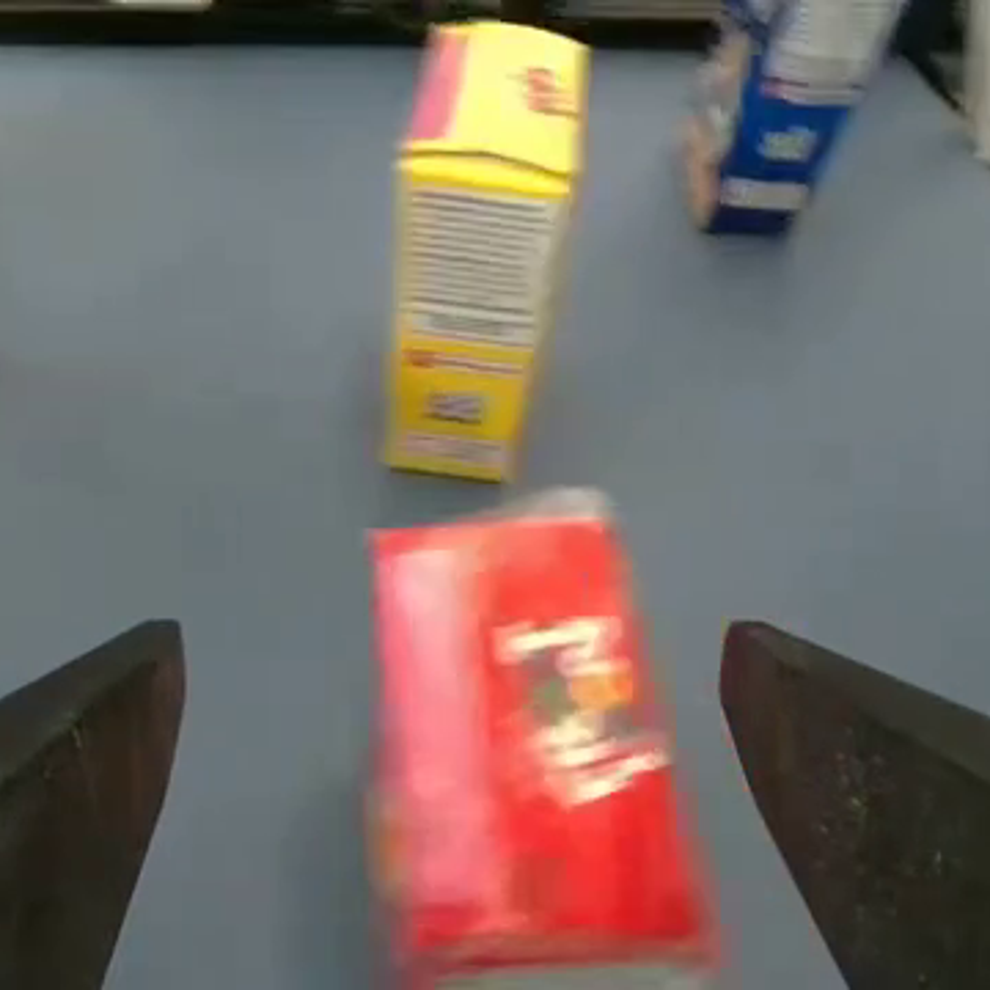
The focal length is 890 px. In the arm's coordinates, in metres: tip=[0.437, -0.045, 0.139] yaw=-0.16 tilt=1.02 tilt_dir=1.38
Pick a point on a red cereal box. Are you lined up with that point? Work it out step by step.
Red cereal box: at (537, 842)
Going straight down, the gripper lands at: (442, 735)
Offset right in the picture ~ 0.012 m
Offset up in the picture ~ -0.015 m
Picture right, in the arm's axes = (cos(yaw), sin(yaw)) = (cos(-0.16), sin(-0.16)) = (0.987, -0.159)
Picture up, in the arm's axes = (-sin(yaw), cos(yaw)) = (0.159, 0.987)
Move = offset right * picture right + offset up * picture up = 0.012 * (0.987, -0.159) + (-0.015) * (0.159, 0.987) = (0.009, -0.017) m
New position = tip + move = (0.437, -0.045) + (0.009, -0.017) = (0.446, -0.062) m
Length of the move = sqrt(0.009**2 + (-0.017)**2) = 0.019 m
Lined up (within 0.02 m)? 0.019 < 0.02, so yes
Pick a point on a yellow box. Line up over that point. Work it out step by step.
Yellow box: at (493, 138)
Going straight down, the gripper lands at: (442, 735)
Offset right in the picture ~ 0.019 m
Offset up in the picture ~ 0.150 m
Picture right, in the arm's axes = (cos(yaw), sin(yaw)) = (cos(-0.16), sin(-0.16)) = (0.987, -0.159)
Picture up, in the arm's axes = (-sin(yaw), cos(yaw)) = (0.159, 0.987)
Move = offset right * picture right + offset up * picture up = 0.019 * (0.987, -0.159) + 0.150 * (0.159, 0.987) = (0.043, 0.145) m
New position = tip + move = (0.437, -0.045) + (0.043, 0.145) = (0.480, 0.100) m
Length of the move = sqrt(0.043**2 + 0.145**2) = 0.151 m
Already lined up (within 0.02 m)? 0.151 >= 0.02, so no
